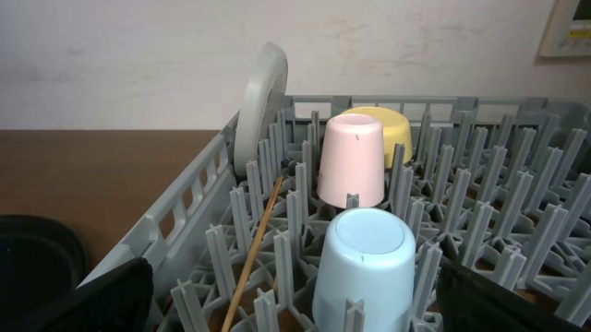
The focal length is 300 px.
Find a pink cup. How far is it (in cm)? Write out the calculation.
Pixel: (352, 161)
Edge pixels: (320, 160), (383, 160)
Size in pixels = 383 − 320 = 63 px
True size ≈ 6.4 cm
Distance = focal length × true size ÷ size in pixels = 300 × 6.4 ÷ 63 = 30.5 cm
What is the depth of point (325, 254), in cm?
19.8
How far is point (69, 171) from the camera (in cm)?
52.0
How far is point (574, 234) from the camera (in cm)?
31.7
